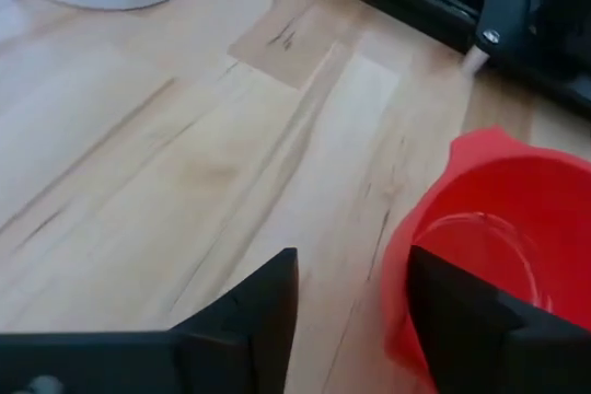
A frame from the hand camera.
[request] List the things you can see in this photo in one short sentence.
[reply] A red container, black gripper fingers, a wooden surface, a black object with a screw at the top right, and part of a pale object at the top left.
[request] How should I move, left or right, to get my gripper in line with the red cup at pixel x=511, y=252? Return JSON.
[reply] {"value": "right"}
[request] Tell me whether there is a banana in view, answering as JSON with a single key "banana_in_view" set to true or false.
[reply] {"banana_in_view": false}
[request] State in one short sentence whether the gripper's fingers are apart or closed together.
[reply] The gripper's fingers are apart.
